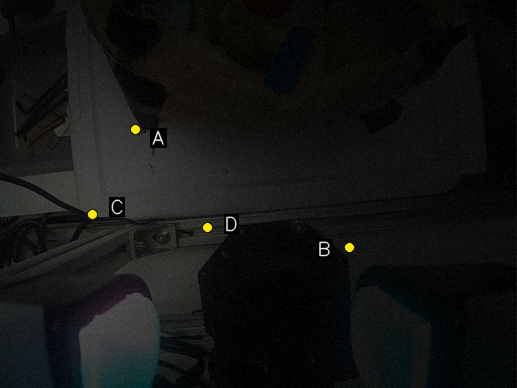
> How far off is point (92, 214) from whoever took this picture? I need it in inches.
Approx. 11.3 inches
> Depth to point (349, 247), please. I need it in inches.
Approx. 11.1 inches
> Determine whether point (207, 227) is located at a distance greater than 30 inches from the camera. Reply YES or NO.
NO
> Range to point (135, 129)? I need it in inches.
Approx. 11.2 inches
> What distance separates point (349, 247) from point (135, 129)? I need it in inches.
Approx. 10.4 inches
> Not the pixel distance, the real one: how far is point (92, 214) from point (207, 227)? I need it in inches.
Approx. 5.1 inches
